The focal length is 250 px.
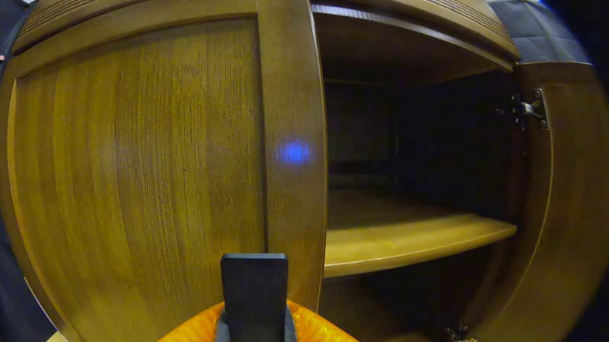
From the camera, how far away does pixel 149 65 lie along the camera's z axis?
0.397ft

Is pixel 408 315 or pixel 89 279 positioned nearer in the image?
pixel 89 279

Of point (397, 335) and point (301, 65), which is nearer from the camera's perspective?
point (301, 65)

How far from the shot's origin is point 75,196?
4.61 inches

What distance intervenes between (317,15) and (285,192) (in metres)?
0.163

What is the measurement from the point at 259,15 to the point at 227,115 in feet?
0.268

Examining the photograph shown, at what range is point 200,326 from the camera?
0.090 meters

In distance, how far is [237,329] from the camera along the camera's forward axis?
0.323ft

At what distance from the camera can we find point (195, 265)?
142mm

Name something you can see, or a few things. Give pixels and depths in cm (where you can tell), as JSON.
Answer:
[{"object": "hinge", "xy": [525, 109]}, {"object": "wooden shelf", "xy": [409, 239], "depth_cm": 20.3}]

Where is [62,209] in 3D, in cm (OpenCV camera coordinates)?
(-17.7, 2.9, 11.4)

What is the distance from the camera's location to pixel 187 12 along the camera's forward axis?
119 millimetres

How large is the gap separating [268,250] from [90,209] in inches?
5.13

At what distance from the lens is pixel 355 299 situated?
1.596 ft

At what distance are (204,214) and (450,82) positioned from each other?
405 mm

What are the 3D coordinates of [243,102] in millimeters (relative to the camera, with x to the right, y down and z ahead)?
(-34, -47, 137)

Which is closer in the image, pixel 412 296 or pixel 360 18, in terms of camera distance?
pixel 360 18

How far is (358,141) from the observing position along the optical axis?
517 millimetres
